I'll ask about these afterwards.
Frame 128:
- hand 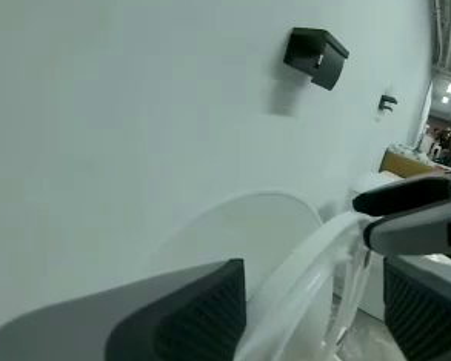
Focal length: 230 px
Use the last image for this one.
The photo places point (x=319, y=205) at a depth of one thousand one hundred forty-eight millimetres.
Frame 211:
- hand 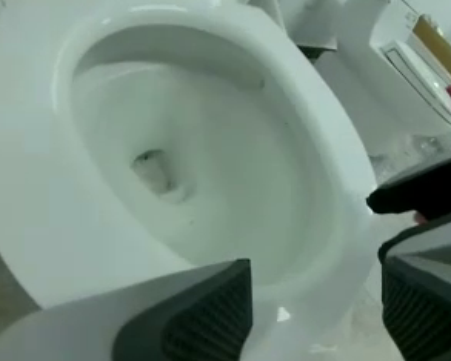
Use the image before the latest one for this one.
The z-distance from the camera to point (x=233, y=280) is ninety millimetres.
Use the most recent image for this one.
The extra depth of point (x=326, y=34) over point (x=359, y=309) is five hundred sixty-seven millimetres.
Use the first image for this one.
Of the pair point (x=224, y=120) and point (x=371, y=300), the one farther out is point (x=371, y=300).
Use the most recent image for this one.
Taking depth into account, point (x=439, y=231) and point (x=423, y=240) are eleven millimetres apart.
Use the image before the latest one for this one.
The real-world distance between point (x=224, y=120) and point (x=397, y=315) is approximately five hundred seven millimetres.
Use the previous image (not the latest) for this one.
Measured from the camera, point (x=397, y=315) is sixty-six millimetres away.
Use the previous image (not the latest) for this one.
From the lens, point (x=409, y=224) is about one hundred twenty-eight millimetres away.
